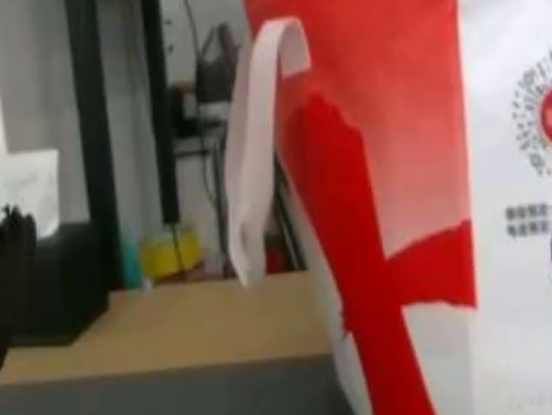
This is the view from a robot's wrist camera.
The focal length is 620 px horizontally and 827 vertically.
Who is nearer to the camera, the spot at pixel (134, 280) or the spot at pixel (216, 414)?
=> spot at pixel (216, 414)
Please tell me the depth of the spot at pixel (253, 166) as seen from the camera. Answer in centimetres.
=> 35.2
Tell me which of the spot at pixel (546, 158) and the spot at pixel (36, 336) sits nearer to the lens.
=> spot at pixel (546, 158)
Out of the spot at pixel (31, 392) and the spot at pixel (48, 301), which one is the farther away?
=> spot at pixel (48, 301)
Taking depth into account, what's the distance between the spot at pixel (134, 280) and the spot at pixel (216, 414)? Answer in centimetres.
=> 61.2
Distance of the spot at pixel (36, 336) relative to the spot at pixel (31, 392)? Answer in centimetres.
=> 12.0
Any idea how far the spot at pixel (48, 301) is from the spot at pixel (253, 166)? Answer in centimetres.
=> 47.1
